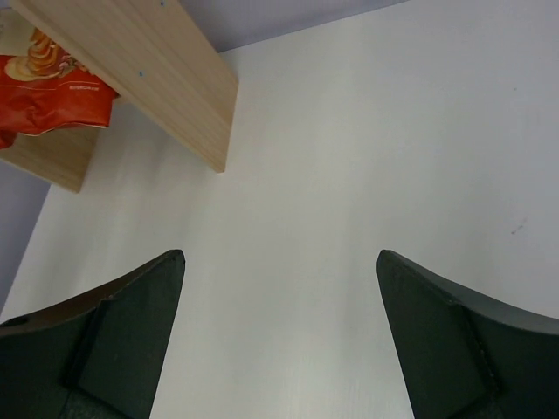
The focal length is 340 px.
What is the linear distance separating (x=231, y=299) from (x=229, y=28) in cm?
52.9

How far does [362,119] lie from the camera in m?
0.524

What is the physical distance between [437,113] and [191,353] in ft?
1.615

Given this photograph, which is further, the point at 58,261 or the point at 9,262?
the point at 9,262

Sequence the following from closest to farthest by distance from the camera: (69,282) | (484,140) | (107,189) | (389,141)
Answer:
(484,140)
(389,141)
(69,282)
(107,189)

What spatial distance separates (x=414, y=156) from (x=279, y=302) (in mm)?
272

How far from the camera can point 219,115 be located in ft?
1.965

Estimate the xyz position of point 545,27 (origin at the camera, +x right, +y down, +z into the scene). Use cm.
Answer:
(35.6, -25.2, 46.0)

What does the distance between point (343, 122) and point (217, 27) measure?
0.354m

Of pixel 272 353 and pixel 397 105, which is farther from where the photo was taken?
pixel 397 105

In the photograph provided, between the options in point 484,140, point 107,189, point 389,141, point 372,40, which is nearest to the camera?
point 484,140

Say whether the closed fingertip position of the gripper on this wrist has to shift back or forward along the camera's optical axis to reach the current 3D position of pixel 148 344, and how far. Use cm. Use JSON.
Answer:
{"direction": "back", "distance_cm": 3.9}

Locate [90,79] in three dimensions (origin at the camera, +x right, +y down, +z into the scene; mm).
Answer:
(-227, -158, 400)

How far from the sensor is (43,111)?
15.90 inches

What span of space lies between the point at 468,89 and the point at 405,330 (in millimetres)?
467

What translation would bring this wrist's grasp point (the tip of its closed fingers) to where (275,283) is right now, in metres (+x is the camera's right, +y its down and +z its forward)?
(-0.009, 0.079, 0.334)

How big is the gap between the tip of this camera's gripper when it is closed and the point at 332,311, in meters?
0.313

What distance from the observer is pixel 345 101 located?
1.801ft

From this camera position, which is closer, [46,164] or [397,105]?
[397,105]

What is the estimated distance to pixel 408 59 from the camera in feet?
1.739

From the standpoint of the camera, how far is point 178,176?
64.3cm

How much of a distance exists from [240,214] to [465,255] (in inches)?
12.77

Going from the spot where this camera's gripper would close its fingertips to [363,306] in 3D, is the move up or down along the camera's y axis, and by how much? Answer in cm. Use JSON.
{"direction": "down", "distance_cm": 9.7}

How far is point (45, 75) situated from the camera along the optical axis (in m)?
0.415

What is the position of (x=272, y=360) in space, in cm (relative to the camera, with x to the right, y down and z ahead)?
(-1.3, 19.2, 44.4)

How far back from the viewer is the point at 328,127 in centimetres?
54.3

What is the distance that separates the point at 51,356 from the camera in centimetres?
6.5
